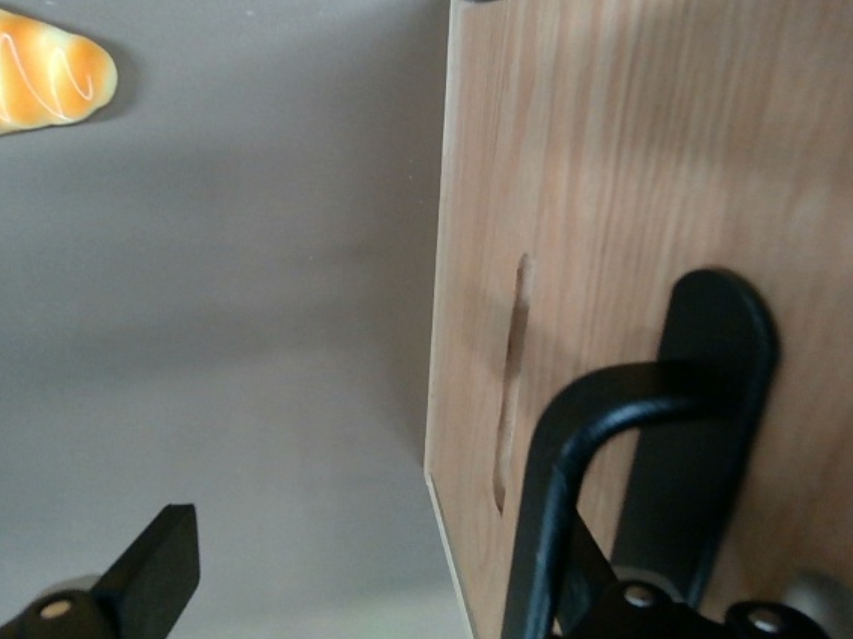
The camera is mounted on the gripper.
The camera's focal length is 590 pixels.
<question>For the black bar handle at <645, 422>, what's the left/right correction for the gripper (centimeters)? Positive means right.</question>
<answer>+6.0</answer>
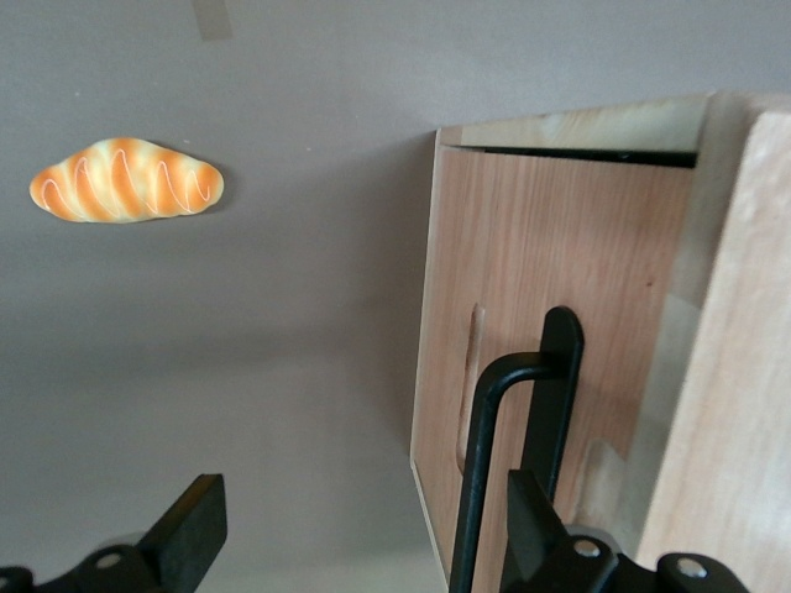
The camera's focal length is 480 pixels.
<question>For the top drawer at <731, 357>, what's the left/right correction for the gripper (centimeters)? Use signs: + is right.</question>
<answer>+9.9</answer>
